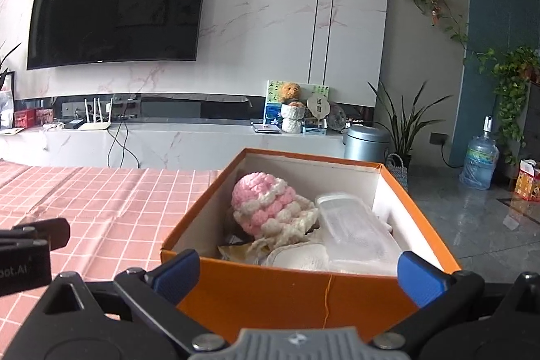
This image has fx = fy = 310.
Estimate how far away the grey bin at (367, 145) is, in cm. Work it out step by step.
True size ≈ 25.5 cm
Edge pixels: (342, 140), (388, 147)
Apparent size = √((388 - 342)² + (147 - 140)²) = 47 px
Depth = focal length × true size / apparent size = 310 × 25.5 / 47 = 168.2 cm
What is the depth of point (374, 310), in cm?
18.9
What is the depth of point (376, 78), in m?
1.973
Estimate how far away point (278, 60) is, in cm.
179.9
